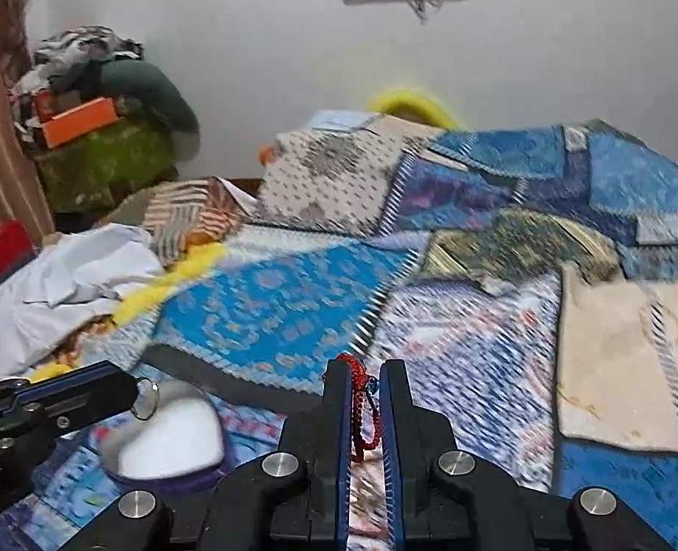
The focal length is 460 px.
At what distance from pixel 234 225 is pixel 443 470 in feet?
3.583

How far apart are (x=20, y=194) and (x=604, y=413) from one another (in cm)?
200.3

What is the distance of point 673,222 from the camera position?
0.541 metres

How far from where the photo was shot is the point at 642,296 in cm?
35.5

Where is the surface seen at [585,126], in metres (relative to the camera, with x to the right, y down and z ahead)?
(0.478, -0.287, 0.761)

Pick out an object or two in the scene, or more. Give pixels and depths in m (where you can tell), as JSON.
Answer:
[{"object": "red cord bracelet", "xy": [361, 409]}, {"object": "white heart-shaped box", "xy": [171, 439], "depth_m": 0.303}]

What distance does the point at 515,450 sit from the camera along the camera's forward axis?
0.238m

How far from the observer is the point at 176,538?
6.3cm

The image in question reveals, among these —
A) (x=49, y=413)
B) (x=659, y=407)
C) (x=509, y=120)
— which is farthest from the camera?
(x=509, y=120)

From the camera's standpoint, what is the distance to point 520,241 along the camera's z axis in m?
0.518

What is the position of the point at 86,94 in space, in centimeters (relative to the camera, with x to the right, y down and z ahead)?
(-92.8, -65.2, 139.4)

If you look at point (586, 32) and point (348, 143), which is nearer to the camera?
point (348, 143)

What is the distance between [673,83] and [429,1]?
0.864 meters

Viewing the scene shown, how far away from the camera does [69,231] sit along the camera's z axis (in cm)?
168.2

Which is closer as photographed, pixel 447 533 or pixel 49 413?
pixel 447 533

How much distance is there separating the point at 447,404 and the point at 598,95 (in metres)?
1.412

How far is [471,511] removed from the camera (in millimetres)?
66

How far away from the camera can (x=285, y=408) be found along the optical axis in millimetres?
349
